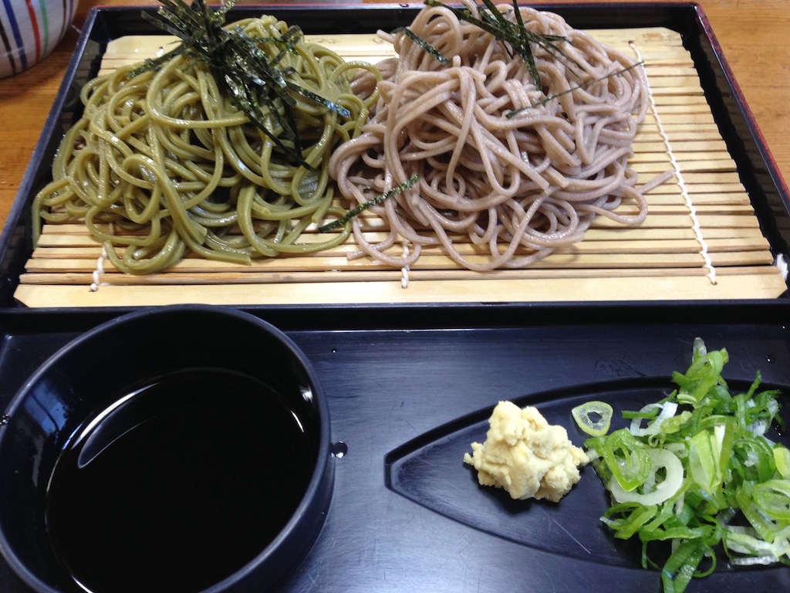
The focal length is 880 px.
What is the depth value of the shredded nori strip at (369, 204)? 30.3 cm
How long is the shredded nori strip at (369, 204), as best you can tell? 3.9 cm
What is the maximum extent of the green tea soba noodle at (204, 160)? 11.7 cm
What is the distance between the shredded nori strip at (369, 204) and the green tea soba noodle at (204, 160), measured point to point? 5.8 cm
